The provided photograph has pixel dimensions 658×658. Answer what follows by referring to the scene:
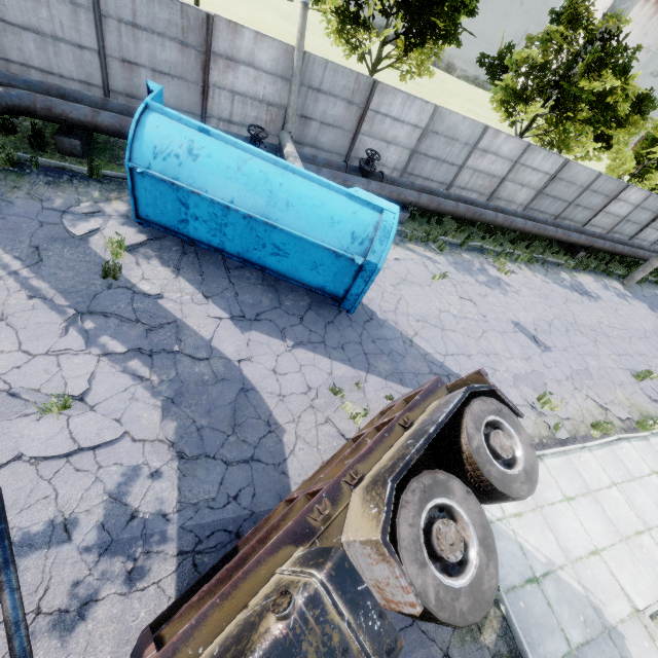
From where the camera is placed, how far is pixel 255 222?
23.0ft

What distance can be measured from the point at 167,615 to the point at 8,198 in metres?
9.07

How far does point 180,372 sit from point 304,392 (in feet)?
8.04

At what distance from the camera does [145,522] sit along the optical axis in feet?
15.1

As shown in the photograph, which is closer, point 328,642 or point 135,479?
point 328,642

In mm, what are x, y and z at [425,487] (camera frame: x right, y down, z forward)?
(972, 1606, 3326)

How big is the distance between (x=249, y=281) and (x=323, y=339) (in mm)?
2431

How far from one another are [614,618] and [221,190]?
11095mm

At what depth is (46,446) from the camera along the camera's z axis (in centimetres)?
475

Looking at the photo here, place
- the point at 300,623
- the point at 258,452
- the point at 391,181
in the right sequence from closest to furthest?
the point at 300,623 < the point at 258,452 < the point at 391,181

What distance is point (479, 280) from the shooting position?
13.0m

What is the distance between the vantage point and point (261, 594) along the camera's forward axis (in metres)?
2.65

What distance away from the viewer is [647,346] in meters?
14.5

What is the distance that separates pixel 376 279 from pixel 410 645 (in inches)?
333

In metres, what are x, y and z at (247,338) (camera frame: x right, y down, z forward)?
(-1.79, 0.21, 7.22)

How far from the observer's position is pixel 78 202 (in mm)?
8148

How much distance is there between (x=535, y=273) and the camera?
15398 mm

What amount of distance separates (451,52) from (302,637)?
292ft

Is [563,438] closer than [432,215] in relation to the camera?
Yes

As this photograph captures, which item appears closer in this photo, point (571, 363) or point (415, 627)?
point (415, 627)

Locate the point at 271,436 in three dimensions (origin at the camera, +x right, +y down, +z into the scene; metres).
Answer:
(-1.05, 1.97, 6.04)

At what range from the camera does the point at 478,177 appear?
16.6 m

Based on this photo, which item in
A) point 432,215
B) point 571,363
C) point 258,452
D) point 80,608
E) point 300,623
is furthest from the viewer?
point 432,215
